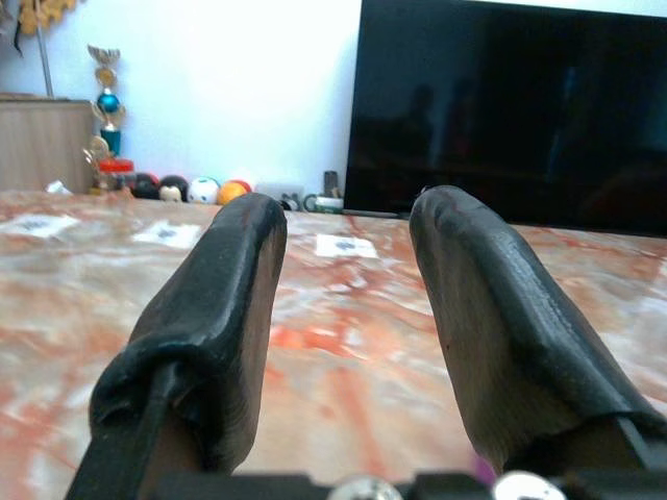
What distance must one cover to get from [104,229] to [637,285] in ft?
2.672

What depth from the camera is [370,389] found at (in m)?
0.352

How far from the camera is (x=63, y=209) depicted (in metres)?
0.758

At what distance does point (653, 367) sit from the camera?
0.398m

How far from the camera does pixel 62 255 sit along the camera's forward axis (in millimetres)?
562

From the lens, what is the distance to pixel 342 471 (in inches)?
10.65

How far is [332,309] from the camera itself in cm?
47.7

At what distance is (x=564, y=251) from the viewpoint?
2.399 ft

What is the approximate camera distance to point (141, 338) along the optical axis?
0.063 metres

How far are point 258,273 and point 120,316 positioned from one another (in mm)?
418

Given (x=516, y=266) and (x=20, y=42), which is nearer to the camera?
(x=516, y=266)

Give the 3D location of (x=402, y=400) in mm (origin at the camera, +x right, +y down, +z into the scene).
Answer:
(56, 124, 341)

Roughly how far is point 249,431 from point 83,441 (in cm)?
27.1

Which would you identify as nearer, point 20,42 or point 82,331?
point 82,331

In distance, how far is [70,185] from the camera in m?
1.221

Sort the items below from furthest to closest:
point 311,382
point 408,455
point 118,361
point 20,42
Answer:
1. point 20,42
2. point 311,382
3. point 408,455
4. point 118,361

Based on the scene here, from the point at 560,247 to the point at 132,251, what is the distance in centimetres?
71.8

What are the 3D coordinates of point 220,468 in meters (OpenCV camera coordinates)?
(-0.019, 0.036, 0.069)

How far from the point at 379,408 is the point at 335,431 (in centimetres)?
4.5

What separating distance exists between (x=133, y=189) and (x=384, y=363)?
3.723 feet

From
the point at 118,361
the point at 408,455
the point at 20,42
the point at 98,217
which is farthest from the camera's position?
the point at 20,42

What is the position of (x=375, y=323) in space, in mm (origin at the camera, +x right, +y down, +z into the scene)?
(46, 82, 455)

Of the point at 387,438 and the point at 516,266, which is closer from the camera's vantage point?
the point at 516,266
